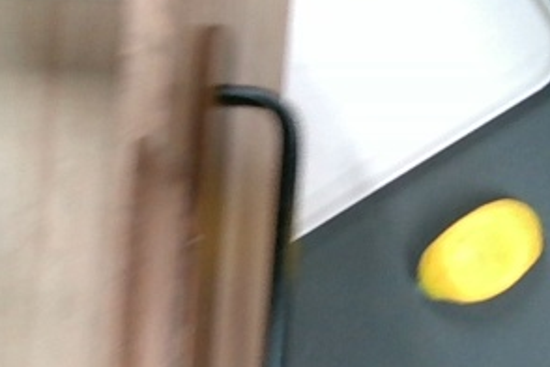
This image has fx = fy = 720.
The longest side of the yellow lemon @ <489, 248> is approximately 8.5 cm.
